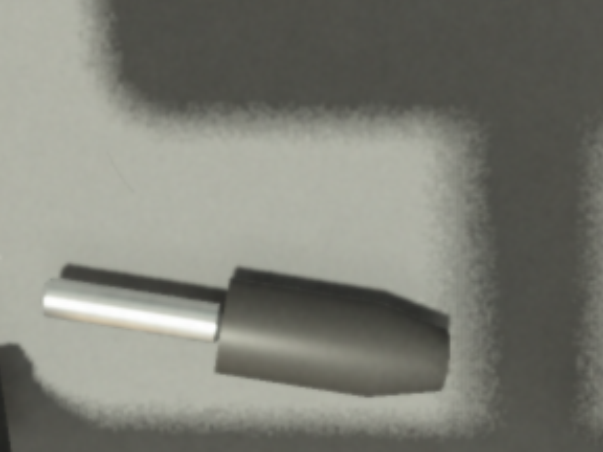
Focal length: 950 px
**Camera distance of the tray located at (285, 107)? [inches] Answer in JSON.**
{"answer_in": 3.6}

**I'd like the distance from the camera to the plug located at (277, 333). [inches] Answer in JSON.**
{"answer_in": 3.6}

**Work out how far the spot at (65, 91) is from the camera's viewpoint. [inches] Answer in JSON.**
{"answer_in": 3.6}

